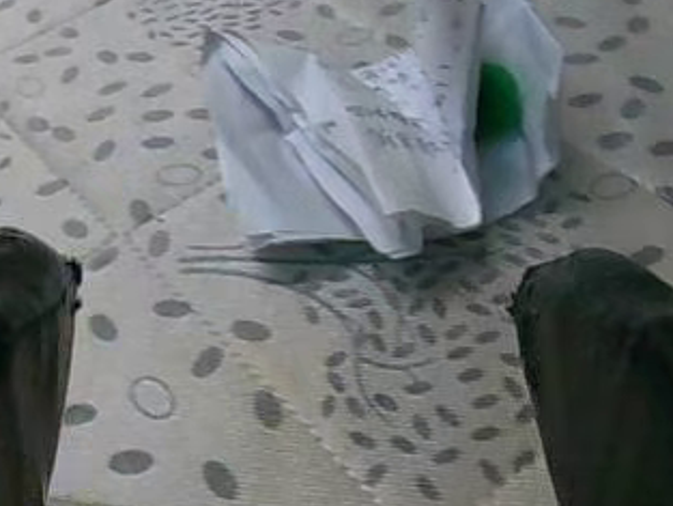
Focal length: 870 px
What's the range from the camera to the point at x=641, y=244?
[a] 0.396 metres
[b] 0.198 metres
b

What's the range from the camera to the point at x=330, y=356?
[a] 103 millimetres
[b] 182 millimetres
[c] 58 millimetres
b

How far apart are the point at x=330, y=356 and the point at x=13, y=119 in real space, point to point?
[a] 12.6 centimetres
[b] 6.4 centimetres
a

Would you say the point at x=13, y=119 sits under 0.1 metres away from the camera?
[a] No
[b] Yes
a

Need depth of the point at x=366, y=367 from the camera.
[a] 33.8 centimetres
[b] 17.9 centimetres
b

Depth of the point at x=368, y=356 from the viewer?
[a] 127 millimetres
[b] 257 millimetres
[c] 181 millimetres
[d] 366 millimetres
c

